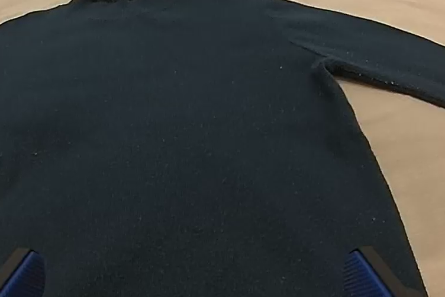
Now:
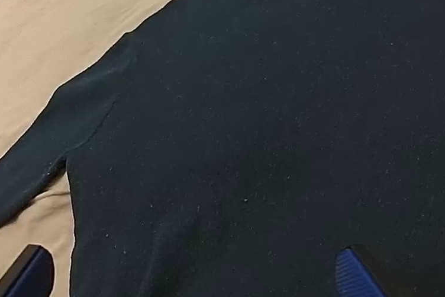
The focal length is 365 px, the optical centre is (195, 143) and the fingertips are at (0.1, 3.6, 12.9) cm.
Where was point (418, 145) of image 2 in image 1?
[167, 133]
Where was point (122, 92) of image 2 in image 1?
out of view
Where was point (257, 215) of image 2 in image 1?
[41, 163]
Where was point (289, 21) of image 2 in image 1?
[108, 44]
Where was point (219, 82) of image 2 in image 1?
[43, 75]
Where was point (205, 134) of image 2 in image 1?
[21, 106]
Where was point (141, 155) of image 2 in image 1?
out of view
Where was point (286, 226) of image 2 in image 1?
[59, 172]
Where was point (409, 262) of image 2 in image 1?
[140, 202]
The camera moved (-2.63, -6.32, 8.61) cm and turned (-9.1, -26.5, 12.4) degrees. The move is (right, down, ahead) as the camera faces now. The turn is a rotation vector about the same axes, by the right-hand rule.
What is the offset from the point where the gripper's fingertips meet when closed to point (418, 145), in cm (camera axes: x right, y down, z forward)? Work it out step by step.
Same point in image 1: (167, 133)
Lens distortion: large, but it mostly cancels out here
With the camera's turn undone = (167, 133) rotated by (9.1, 26.5, -12.4) degrees = (335, 58)
Shift in y = 58 - 145 = -87 px
Pixels from centre = 58 - 143 = -85 px
Depth = (focal length · move down - pixels from centre · move ahead) / shift = (365 · (-6.32) - (-85) · 8.61) / (-87) = (-2306.8 - (-731.85)) / (-87) = -1574.95 / (-87) = 18.1 cm
Right of the camera ≈ 12.8 cm
Down from the camera ≈ 0.1 cm
From the fingertips = (right, down, depth) - fingertips = (12.8, 0.1, 18.1) - (0.1, 3.6, 12.9) = (12.7, -3.5, 5.2) cm
Between the fingers? no
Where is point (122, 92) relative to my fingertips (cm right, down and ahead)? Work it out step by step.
Same point in image 1: out of view, so can't triangulate
Depth by eye ≈ 34.9 cm
Right of the camera ≈ -7.1 cm
Down from the camera ≈ -5.0 cm
From the fingertips = (right, down, depth) - fingertips = (-7.1, -5.0, 34.9) - (0.1, 3.6, 12.9) = (-7.2, -8.6, 22.0) cm
Between the fingers? no
